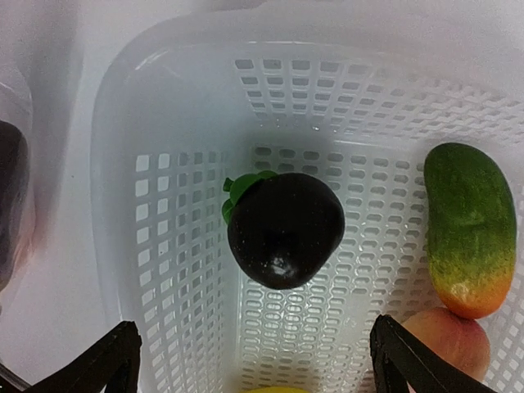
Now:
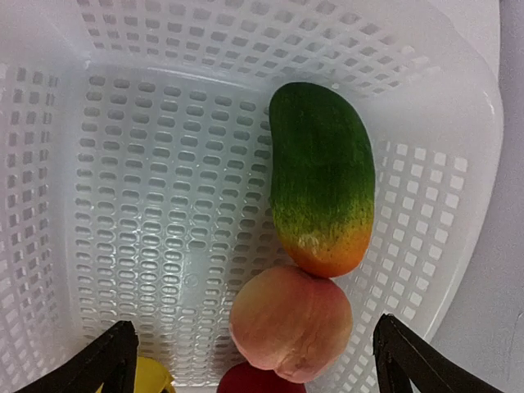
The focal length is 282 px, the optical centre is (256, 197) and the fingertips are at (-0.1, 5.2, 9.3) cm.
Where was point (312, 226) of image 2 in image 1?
[463, 276]
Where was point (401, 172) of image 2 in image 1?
out of view
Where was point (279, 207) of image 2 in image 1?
[436, 260]
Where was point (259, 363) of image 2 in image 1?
out of view
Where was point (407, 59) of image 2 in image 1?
out of view
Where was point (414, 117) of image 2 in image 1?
out of view
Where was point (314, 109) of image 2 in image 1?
[465, 172]
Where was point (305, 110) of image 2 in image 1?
[457, 174]
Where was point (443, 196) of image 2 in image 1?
out of view
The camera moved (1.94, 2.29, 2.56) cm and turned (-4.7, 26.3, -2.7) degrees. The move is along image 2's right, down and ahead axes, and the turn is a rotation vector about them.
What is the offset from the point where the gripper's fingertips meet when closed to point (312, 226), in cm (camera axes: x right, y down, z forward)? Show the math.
Same point in image 1: (463, 276)
Lens distortion: too large to triangulate
Depth by eye ≈ 14.9 cm
Right of the camera = (x - centre x) × depth / focal length = (312 - 256) × 14.9 / 282 = 3.0 cm
Down from the camera = (y - centre y) × depth / focal length = (226 - 197) × 14.9 / 282 = 1.5 cm
From the fingertips = (right, down, depth) - fingertips = (3.0, 1.5, 14.9) - (-0.1, 5.2, 9.3) = (3.1, -3.7, 5.6) cm
Is that point where the fingertips would close? no
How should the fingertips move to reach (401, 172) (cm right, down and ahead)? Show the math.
Same point in image 1: out of view, so can't triangulate
Depth by eye ≈ 16.7 cm
Right of the camera ≈ 9.5 cm
Down from the camera ≈ -1.6 cm
From the fingertips = (right, down, depth) - fingertips = (9.5, -1.6, 16.7) - (-0.1, 5.2, 9.3) = (9.6, -6.8, 7.4) cm
Is that point where the fingertips would close? no
